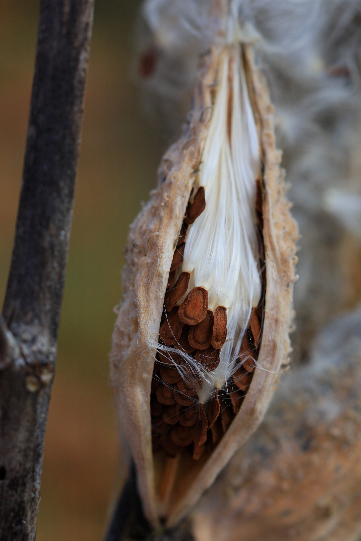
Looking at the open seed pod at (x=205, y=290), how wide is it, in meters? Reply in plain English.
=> The true width of the open seed pod at (x=205, y=290) is 0.029 metres.
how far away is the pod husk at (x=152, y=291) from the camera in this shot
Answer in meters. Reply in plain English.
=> In camera coordinates, the pod husk at (x=152, y=291) has a depth of 0.112 metres.
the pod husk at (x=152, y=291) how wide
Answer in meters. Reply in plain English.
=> Edge to edge, the pod husk at (x=152, y=291) spans 0.030 metres.
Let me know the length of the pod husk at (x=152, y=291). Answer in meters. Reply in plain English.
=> In the real world, the longest dimension of the pod husk at (x=152, y=291) is about 0.088 metres.
